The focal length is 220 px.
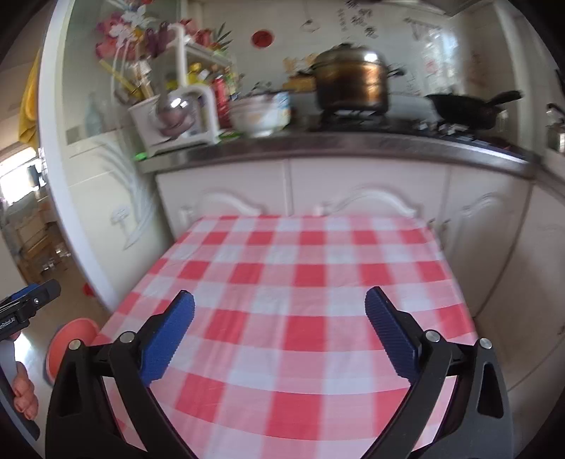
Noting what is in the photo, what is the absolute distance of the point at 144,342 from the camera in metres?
0.065

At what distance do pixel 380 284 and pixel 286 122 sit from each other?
1.717 ft

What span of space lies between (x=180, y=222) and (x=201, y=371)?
1.667ft

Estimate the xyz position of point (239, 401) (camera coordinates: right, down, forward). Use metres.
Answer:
(-0.043, 0.187, 0.180)

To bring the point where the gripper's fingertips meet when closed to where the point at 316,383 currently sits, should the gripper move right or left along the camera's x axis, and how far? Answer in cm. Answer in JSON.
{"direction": "right", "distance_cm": 3.9}

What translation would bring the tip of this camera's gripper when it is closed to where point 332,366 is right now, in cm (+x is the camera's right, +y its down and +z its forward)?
(6.0, 12.0, 7.9)

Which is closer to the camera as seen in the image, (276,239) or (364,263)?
(364,263)

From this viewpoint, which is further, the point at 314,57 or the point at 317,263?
the point at 314,57

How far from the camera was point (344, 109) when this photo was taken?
0.537 m

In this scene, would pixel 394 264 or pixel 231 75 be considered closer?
pixel 394 264

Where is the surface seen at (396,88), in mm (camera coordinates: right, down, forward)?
(520, -628, 703)

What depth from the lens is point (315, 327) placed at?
0.854 feet

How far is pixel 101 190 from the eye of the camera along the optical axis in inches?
17.63

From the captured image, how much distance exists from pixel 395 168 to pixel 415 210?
12.6 centimetres

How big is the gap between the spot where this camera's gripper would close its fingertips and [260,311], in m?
0.186

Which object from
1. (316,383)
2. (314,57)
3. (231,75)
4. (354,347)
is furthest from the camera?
(314,57)

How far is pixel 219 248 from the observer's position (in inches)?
17.58

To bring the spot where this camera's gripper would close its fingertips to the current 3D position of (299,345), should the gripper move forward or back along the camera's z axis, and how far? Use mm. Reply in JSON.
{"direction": "forward", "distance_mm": 110}

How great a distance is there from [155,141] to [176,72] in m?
0.193

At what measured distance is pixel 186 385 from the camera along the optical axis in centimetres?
19.5

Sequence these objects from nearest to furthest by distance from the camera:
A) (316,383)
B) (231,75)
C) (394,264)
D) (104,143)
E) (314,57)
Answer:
(316,383), (394,264), (104,143), (231,75), (314,57)

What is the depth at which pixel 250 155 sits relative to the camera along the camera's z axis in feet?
1.527

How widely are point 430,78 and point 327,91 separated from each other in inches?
24.84

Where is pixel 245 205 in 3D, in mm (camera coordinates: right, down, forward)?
(-88, -65, 558)

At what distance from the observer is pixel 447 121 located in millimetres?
505

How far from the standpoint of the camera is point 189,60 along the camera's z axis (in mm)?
453

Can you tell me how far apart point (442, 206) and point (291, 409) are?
55.2 centimetres
